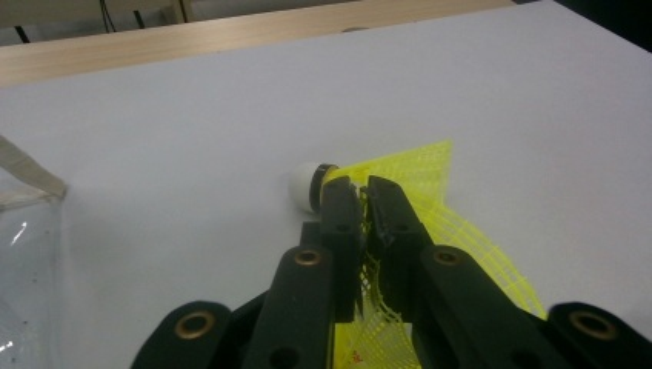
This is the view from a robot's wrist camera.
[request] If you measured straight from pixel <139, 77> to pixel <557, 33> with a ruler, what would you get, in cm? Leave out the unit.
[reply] 40.6
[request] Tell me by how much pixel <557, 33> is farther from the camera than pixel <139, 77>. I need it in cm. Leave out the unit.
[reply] 10.1
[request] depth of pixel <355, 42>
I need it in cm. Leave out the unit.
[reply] 30.5
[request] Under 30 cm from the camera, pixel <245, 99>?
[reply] yes
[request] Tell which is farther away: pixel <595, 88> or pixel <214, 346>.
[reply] pixel <595, 88>
